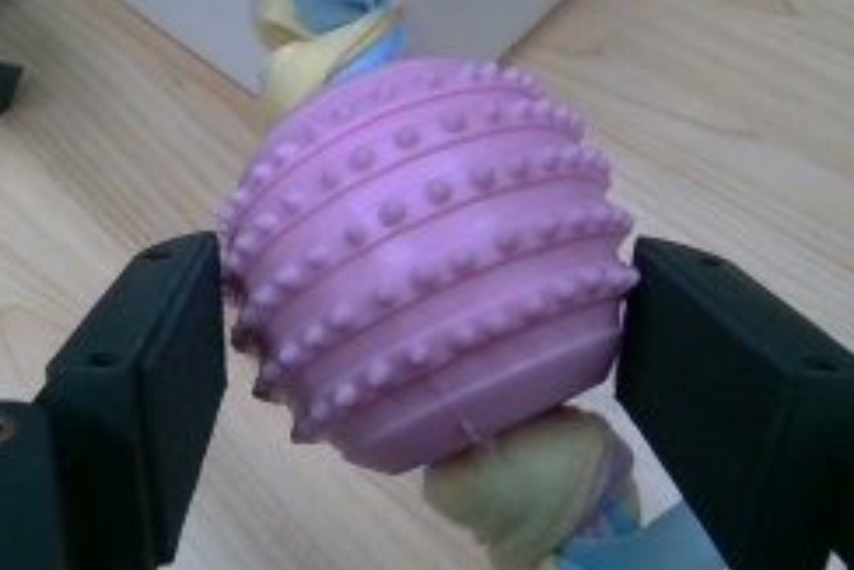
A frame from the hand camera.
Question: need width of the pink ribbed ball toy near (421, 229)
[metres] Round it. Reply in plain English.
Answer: The pink ribbed ball toy near (421, 229) is approximately 0.05 m in width.

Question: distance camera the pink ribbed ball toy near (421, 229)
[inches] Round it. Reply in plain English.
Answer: The camera is separated from the pink ribbed ball toy near (421, 229) by 3 in.

